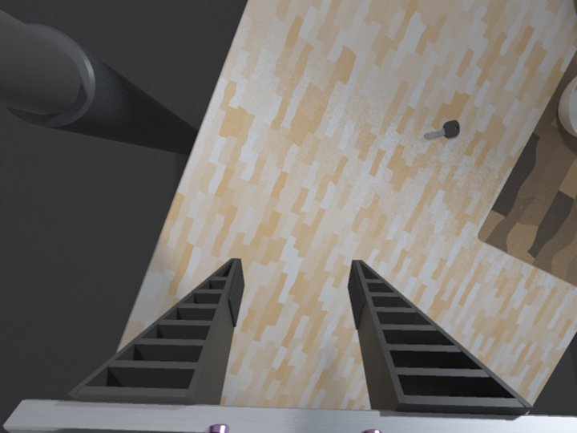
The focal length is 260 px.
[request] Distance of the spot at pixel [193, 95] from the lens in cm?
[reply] 85.0 cm
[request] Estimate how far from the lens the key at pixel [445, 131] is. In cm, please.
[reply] 33.1 cm
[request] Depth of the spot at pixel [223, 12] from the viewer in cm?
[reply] 82.0 cm
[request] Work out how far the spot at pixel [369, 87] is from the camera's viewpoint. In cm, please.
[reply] 31.2 cm
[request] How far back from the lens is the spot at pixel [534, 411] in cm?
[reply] 133.5 cm
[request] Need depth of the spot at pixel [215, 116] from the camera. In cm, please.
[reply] 29.3 cm
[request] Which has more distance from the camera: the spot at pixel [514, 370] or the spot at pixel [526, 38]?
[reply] The spot at pixel [514, 370]
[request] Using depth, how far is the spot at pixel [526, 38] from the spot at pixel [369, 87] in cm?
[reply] 21.3 cm
